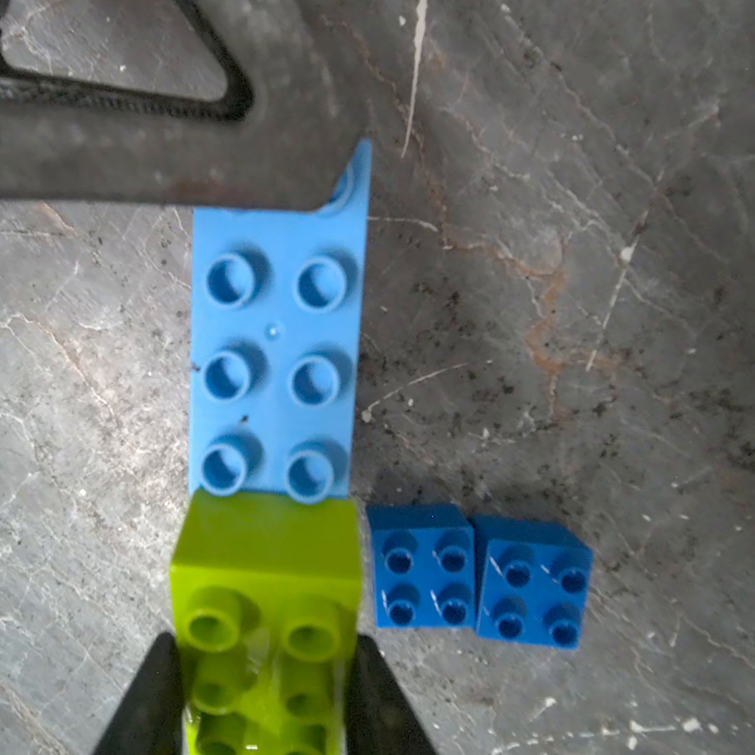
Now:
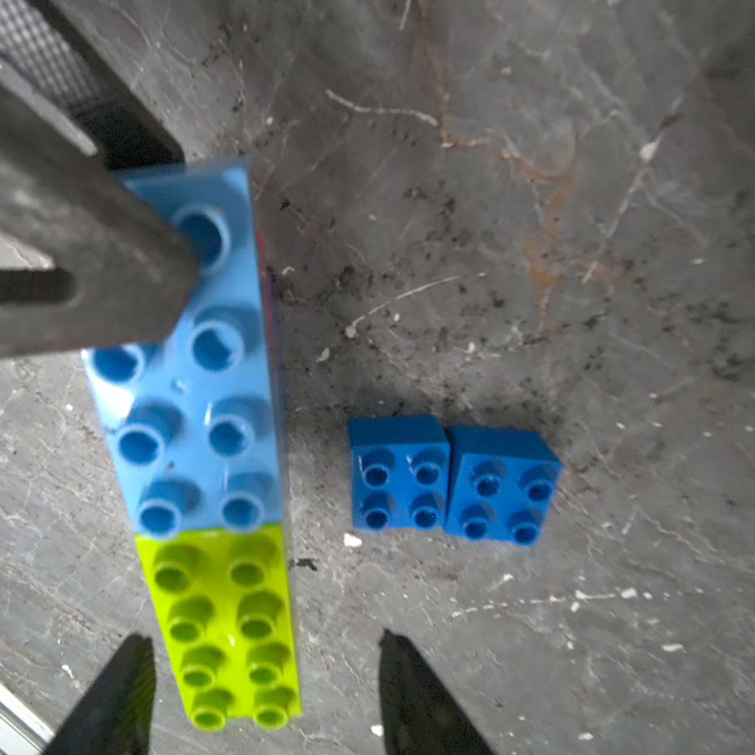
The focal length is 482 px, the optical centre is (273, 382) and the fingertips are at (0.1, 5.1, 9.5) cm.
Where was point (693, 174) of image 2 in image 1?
[671, 273]
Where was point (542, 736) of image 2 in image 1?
out of view
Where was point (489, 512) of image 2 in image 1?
[522, 607]
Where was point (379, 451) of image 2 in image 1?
[400, 534]
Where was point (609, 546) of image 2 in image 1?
[659, 663]
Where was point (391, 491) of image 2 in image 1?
[416, 580]
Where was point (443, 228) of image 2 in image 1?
[449, 319]
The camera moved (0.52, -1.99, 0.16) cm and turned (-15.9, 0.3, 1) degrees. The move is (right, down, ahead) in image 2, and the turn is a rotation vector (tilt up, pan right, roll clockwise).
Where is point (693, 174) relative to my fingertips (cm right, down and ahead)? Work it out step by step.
Match in image 1: (671, 273)
Lens distortion: small, but non-square pixels can throw off triangulation
Depth ≈ 13.6 cm
Right of the camera ≈ 11.9 cm
Down from the camera ≈ -5.5 cm
From the fingertips = (right, down, depth) − fingertips = (11.9, -5.5, 13.6) − (0.1, 5.1, 9.5) = (11.8, -10.6, 4.1) cm
Between the fingers? no
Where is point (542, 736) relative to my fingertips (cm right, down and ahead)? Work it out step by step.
Match in image 1: out of view, so can't triangulate
Depth ≈ 23.2 cm
Right of the camera ≈ 13.1 cm
Down from the camera ≈ 15.9 cm
From the fingertips = (right, down, depth) − fingertips = (13.1, 15.9, 23.2) − (0.1, 5.1, 9.5) = (13.0, 10.8, 13.7) cm
Between the fingers? no
